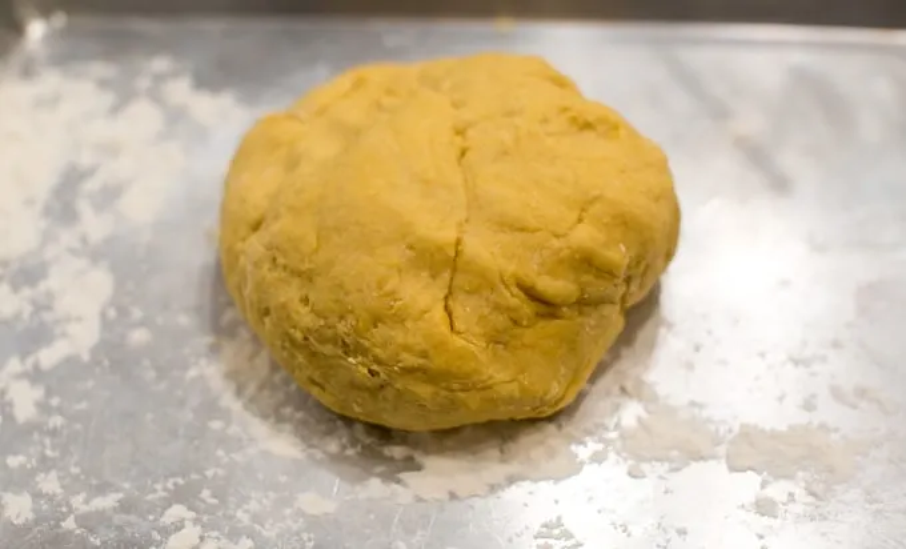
Question: Who's farther from the camera here, the pasta dough at (x=444, y=239) or pixel (x=127, y=63)? Format: JSON
Answer: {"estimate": "pixel (x=127, y=63)"}

Question: Pixel (x=825, y=219) to pixel (x=80, y=353), how far? (in inches) A rough figure will do. Format: JSON
Answer: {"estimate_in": 11}

Question: Report the point-to-point distance between pixel (x=796, y=416) and the pasta dough at (x=444, y=239). (in inches) A rough figure will do. Format: JSON
Answer: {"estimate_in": 6}

Question: How far does pixel (x=80, y=353) lie from the point of view of this shot? (in inches) A rough figure will do. Format: JSON
Answer: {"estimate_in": 21}

Question: What's the depth to pixel (x=825, y=219)? (in inches) A rough figure will do. Format: JSON
Answer: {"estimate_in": 22}

